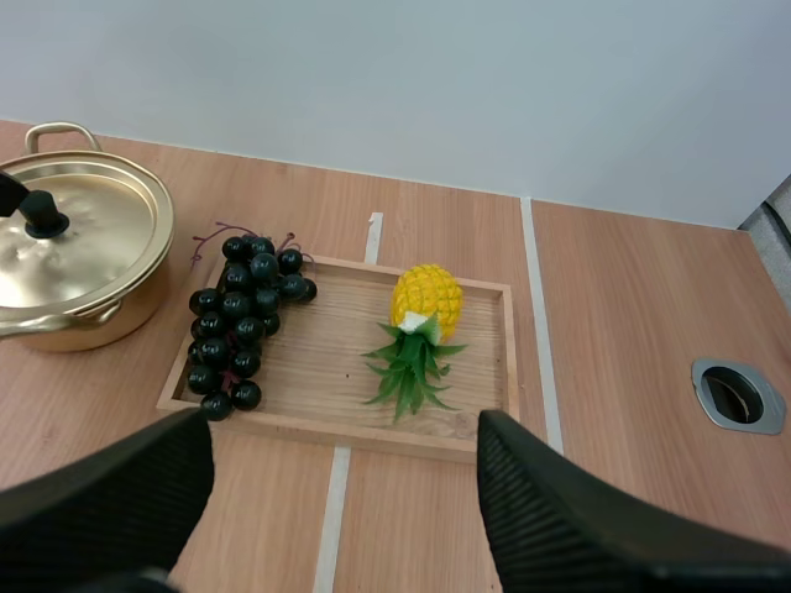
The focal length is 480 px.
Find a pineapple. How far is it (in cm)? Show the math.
Location: (427, 298)
Edges: (410, 269), (416, 412)
Apparent span = √((416 − 410)² + (412 − 269)²) = 143 px
Real span ≈ 11.1 cm
Depth = focal length × real span / apparent span = 480 × 11.1 / 143 = 37.3 cm
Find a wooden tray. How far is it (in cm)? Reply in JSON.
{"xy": [320, 383], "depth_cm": 37.1}
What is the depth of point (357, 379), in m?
0.38
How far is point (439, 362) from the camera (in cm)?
39.5
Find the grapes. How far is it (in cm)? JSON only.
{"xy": [241, 323], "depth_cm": 33.7}
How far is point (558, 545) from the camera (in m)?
0.07
